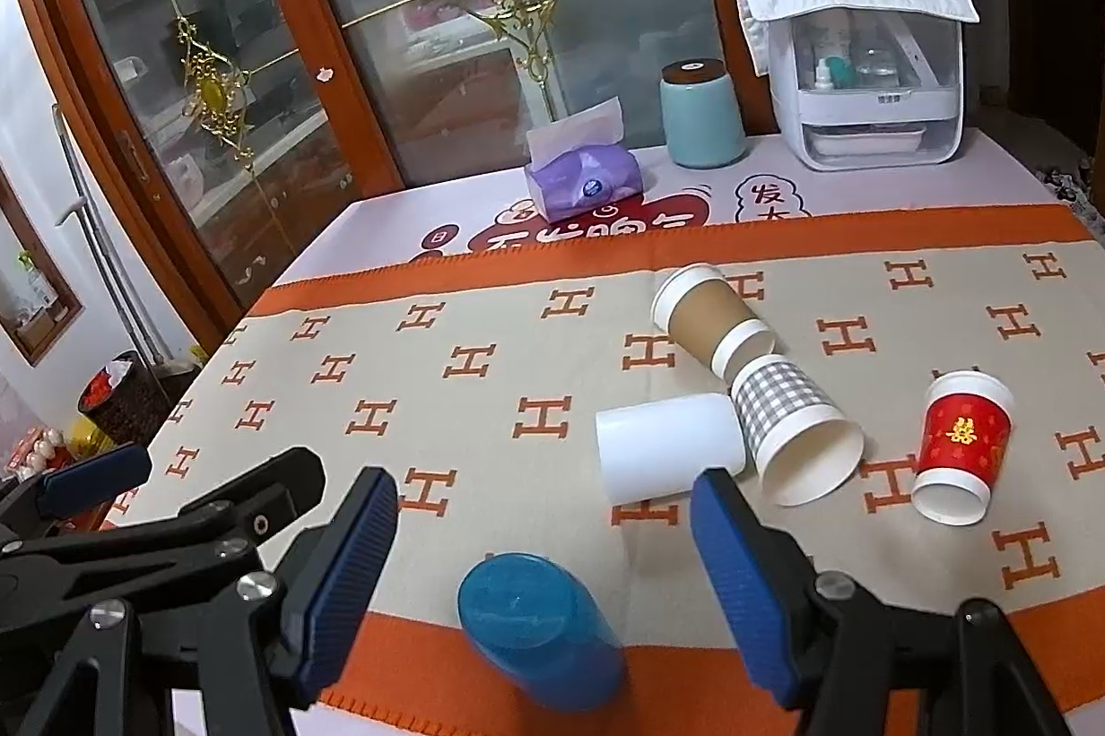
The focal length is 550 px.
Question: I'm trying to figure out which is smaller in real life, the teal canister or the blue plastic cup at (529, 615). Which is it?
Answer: blue plastic cup

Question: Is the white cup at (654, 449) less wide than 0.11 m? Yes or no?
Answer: yes

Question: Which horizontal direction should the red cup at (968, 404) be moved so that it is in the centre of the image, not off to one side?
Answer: left

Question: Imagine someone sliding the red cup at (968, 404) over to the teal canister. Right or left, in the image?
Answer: left

